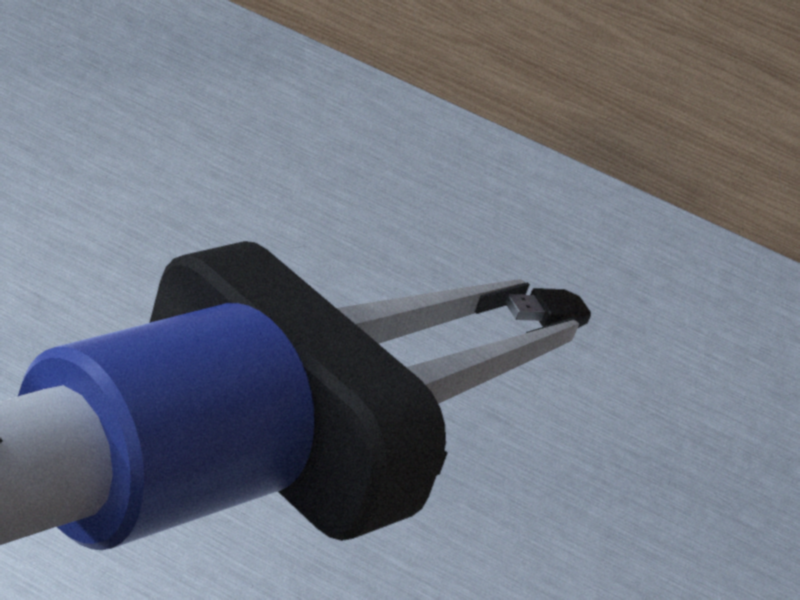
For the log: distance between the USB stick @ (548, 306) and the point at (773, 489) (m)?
roughly 0.275 metres
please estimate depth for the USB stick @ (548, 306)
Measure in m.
roughly 0.797 metres
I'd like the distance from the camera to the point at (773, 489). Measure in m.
roughly 1.020 metres
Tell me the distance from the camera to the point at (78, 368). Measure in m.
roughly 0.631 metres
